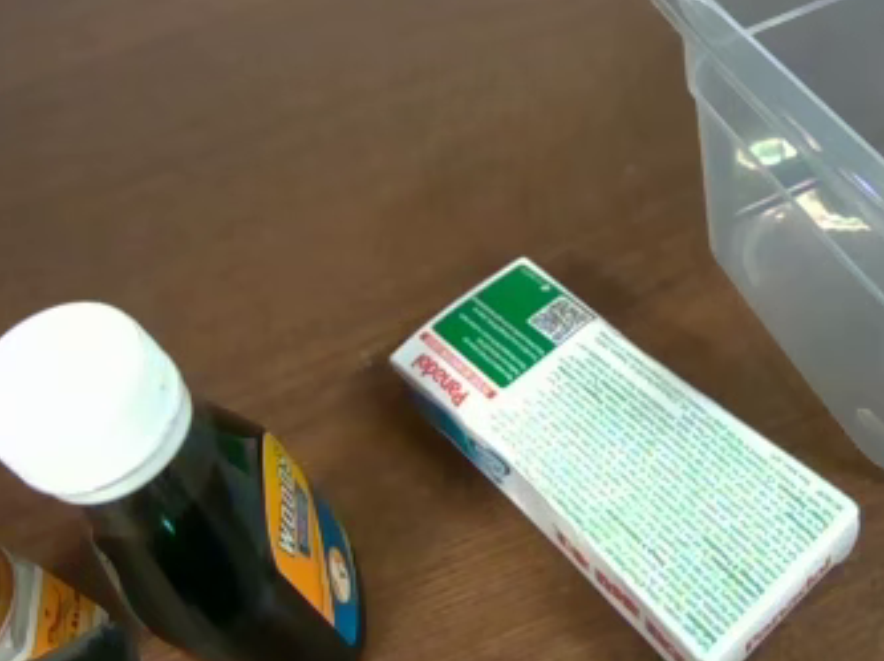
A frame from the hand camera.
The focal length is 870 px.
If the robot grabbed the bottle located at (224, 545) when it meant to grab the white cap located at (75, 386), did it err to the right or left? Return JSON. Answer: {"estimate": "right"}
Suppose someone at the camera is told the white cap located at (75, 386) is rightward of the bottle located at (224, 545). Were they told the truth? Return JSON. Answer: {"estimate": "no"}
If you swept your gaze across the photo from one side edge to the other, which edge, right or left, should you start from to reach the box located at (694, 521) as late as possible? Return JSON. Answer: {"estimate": "left"}
